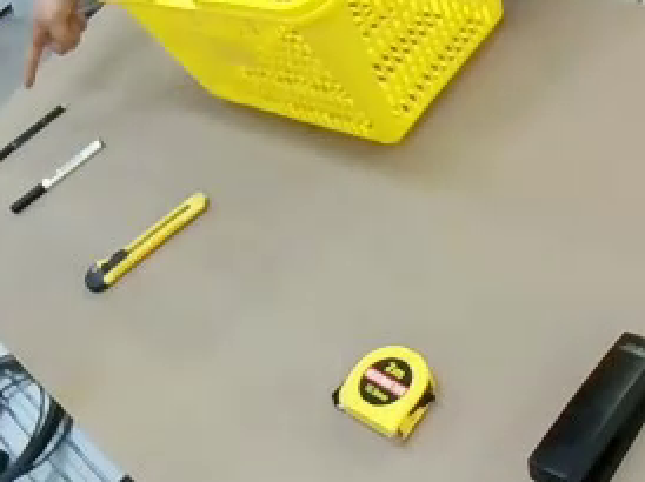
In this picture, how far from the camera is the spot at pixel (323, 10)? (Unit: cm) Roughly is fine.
about 60 cm

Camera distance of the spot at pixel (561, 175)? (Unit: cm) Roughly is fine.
about 65 cm

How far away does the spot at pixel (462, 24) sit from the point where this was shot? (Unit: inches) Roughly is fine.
about 29 in

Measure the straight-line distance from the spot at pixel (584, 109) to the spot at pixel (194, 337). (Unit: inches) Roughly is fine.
about 15 in

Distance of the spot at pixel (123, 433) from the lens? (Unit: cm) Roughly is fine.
about 68 cm

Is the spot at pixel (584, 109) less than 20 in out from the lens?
no

